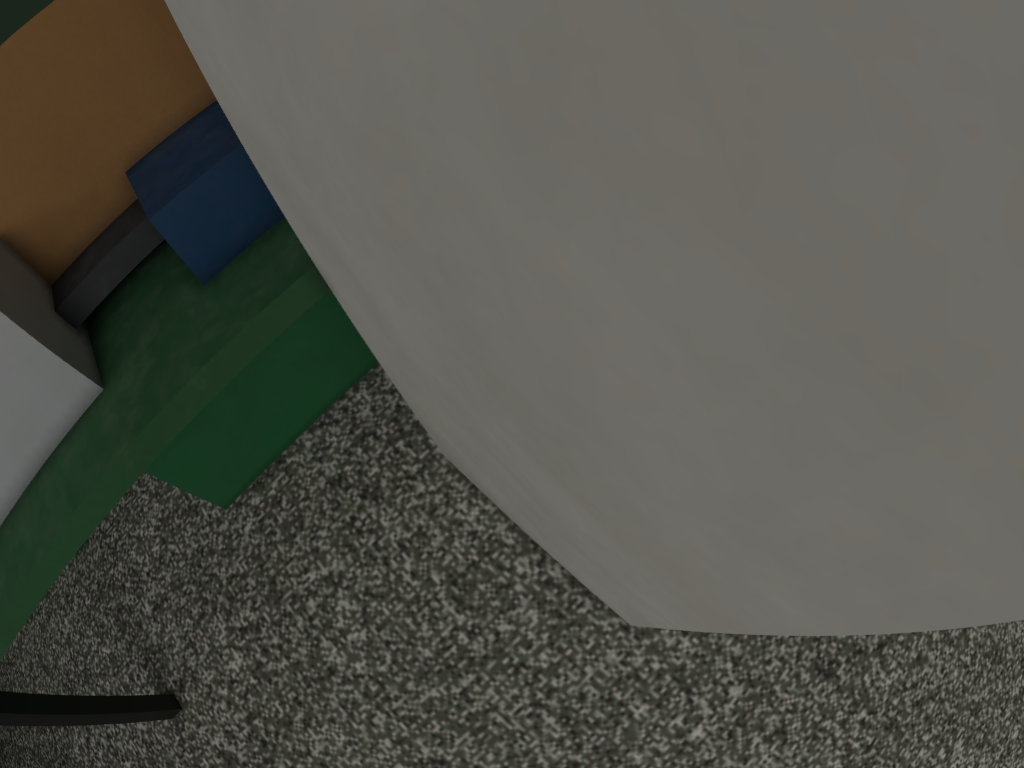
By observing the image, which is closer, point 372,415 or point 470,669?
point 470,669

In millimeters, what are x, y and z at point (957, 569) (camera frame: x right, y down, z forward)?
(151, 63, 111)

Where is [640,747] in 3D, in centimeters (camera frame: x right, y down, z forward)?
(32.4, 91.5, 98.8)

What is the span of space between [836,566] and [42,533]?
96.9 centimetres

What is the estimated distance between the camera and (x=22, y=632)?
1200 mm

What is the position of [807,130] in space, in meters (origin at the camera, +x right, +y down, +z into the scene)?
(0.056, -0.048, 0.075)

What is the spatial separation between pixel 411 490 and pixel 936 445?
1368 mm

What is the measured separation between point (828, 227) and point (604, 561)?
0.627 m

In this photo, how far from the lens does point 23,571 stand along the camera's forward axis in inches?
19.12

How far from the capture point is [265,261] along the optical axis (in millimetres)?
688

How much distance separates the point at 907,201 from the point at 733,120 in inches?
1.55

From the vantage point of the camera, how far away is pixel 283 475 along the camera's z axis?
4.703ft

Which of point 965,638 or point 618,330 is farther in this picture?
point 965,638

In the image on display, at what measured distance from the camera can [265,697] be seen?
1.117 metres

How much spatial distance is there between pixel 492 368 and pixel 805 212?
0.929 feet

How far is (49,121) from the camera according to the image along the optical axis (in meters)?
0.469

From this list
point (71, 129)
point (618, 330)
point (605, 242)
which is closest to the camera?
point (605, 242)

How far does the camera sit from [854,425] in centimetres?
11.9

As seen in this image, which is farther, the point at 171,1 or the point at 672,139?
the point at 171,1

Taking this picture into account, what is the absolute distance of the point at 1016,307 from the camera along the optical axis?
58 millimetres

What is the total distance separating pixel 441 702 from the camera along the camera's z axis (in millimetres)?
1095

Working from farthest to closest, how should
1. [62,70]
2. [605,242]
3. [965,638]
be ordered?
[965,638]
[62,70]
[605,242]

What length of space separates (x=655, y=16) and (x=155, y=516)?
193.6 centimetres
